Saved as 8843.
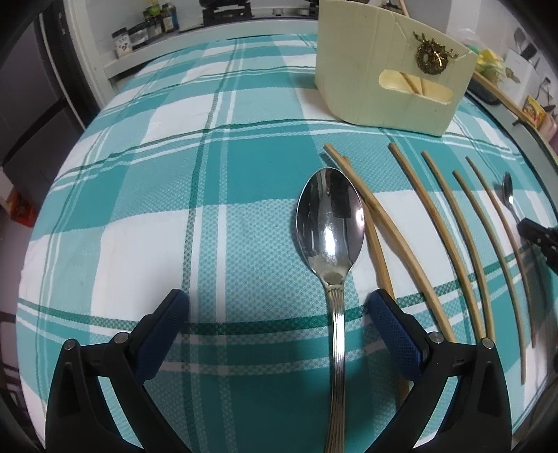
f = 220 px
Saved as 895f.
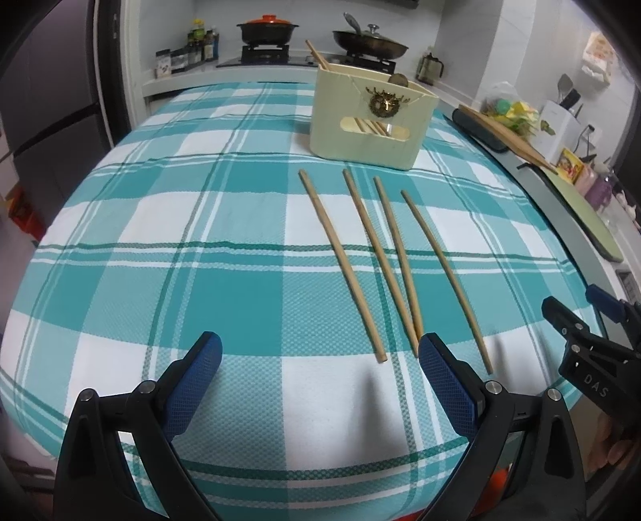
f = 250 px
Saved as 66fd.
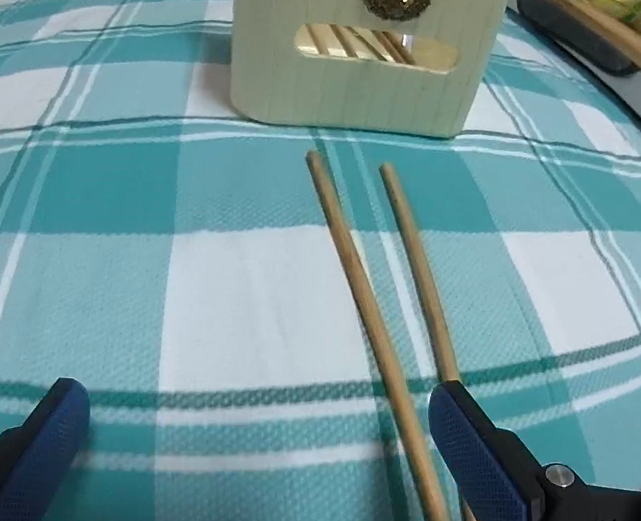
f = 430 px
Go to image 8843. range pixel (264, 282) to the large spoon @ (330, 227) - 4.7cm
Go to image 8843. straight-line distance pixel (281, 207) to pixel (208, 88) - 22.4cm
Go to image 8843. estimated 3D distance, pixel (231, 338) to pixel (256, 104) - 21.9cm
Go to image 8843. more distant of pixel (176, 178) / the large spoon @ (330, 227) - pixel (176, 178)
